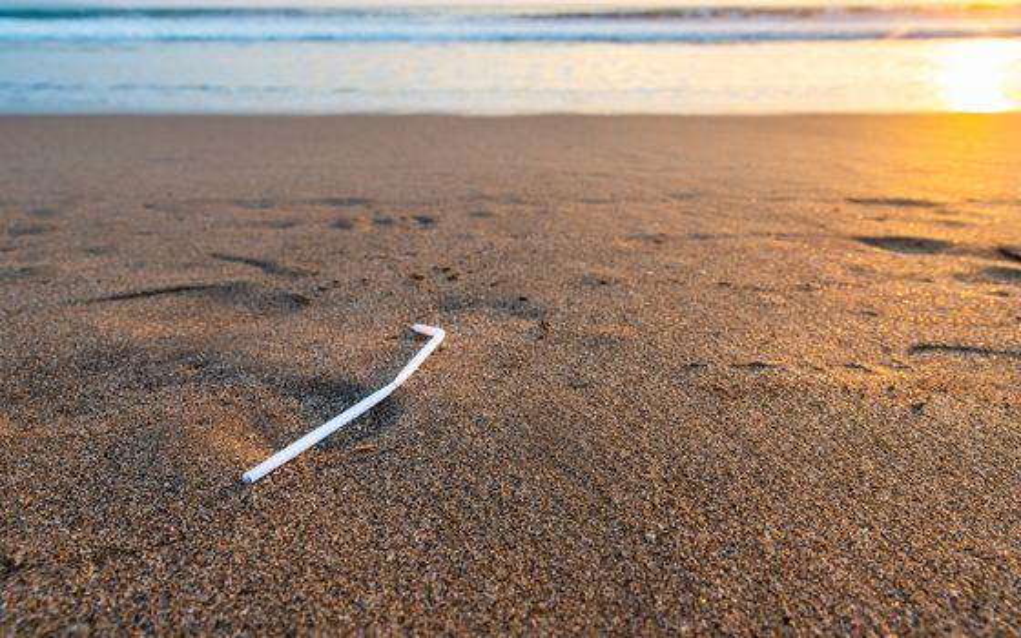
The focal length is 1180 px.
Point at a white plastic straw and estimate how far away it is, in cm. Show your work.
Position in the image: (350, 411)
Edge pixels: (245, 483), (445, 336)
Apparent size = sqrt((445 - 245)^2 + (483 - 336)^2) = 248 px
True size ≈ 11.5 cm
Depth = focal length * true size / apparent size = 1180 * 11.5 / 248 = 54.7 cm
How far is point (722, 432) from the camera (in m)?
0.565
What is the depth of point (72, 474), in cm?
53.3
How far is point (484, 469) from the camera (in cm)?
54.2
